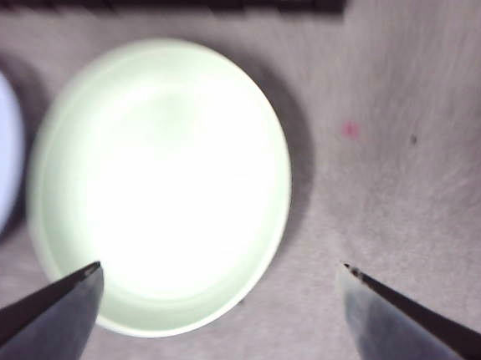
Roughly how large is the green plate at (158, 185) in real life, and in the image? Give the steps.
Actual size ≈ 21.0 cm
Edge pixels: (140, 336), (179, 39)
Size in the image = √((179 − 140)² + (336 − 39)²) = 300 px
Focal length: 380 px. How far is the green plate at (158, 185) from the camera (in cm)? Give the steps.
Distance from the camera = focal length × actual size ÷ size in the image = 380 × 21.0 ÷ 300 = 26.6 cm
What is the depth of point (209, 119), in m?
0.27
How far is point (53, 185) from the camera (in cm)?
32.0
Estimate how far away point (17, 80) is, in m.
0.34
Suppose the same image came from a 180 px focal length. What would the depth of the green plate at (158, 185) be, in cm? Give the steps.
Distance from the camera = focal length × actual size ÷ size in the image = 180 × 21.0 ÷ 300 = 12.6 cm
